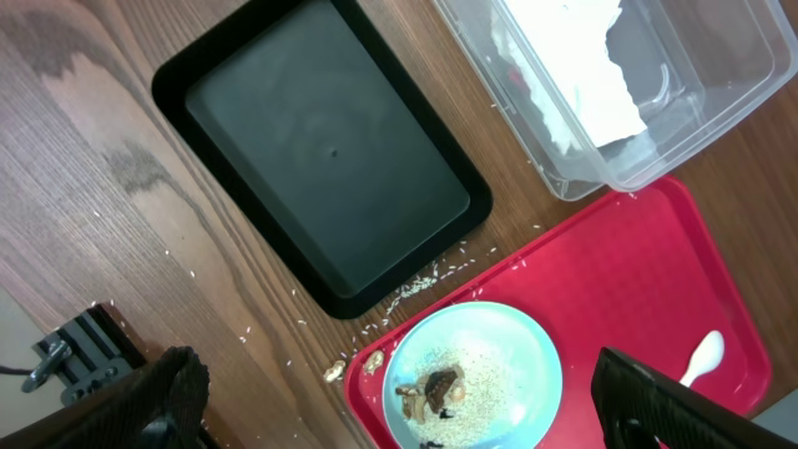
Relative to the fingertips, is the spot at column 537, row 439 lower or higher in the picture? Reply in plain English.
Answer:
The spot at column 537, row 439 is lower in the picture.
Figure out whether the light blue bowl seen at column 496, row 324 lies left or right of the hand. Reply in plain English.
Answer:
From what I can see, right.
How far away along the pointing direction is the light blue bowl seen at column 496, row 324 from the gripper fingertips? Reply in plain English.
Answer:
261 mm.
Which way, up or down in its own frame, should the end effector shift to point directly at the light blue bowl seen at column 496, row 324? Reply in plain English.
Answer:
The gripper should go down.
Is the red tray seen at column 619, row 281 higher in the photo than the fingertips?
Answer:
Yes.
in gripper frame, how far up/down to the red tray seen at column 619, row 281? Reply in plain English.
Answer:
It's 172 mm down in the gripper's frame.
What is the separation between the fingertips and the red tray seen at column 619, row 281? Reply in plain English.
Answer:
Close to 413 mm.
